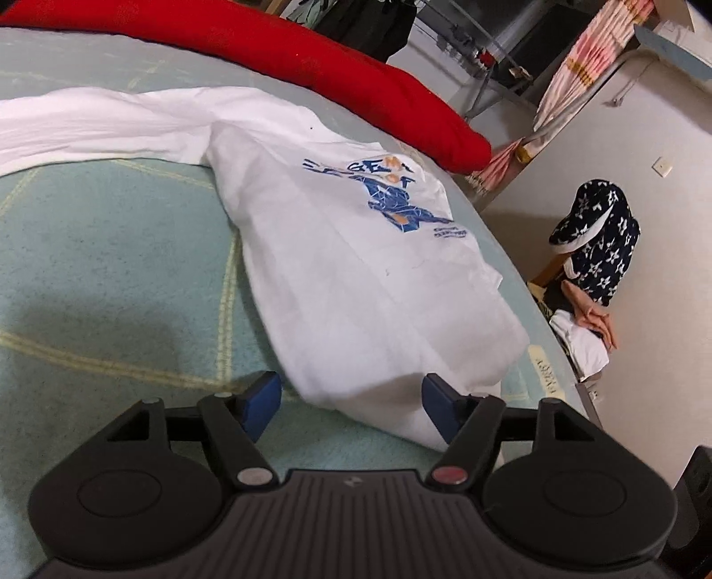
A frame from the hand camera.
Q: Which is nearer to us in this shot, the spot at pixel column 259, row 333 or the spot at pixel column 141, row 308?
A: The spot at pixel column 141, row 308
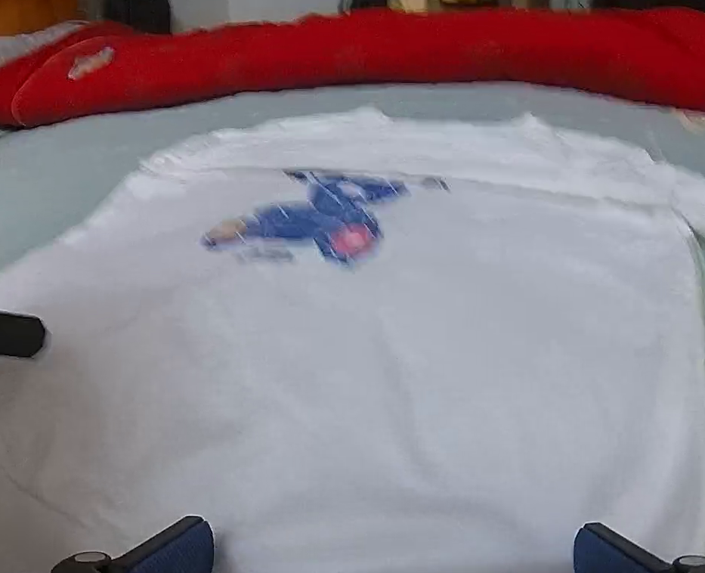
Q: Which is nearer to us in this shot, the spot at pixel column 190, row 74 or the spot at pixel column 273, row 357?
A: The spot at pixel column 273, row 357
